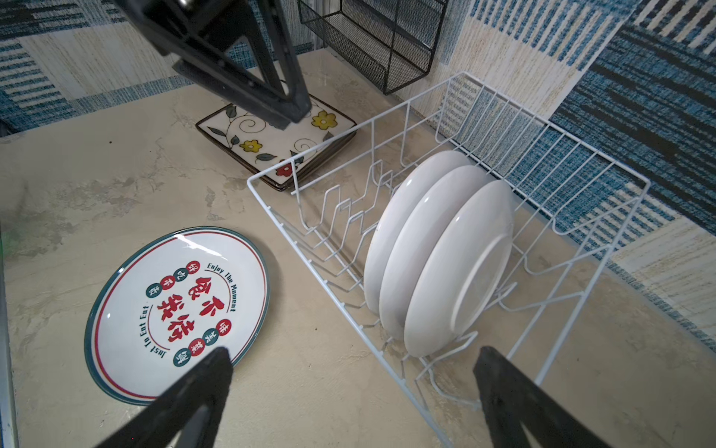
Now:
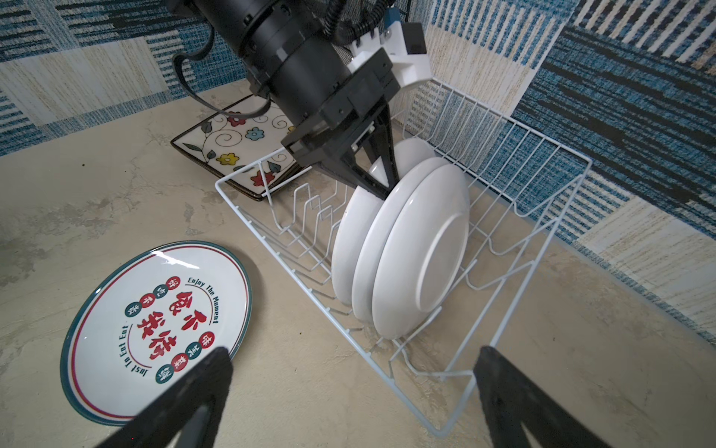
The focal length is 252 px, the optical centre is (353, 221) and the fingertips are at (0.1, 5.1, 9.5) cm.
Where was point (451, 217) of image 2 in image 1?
[497, 237]
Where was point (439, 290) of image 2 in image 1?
[472, 311]
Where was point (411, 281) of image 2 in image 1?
[448, 300]
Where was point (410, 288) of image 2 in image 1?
[446, 309]
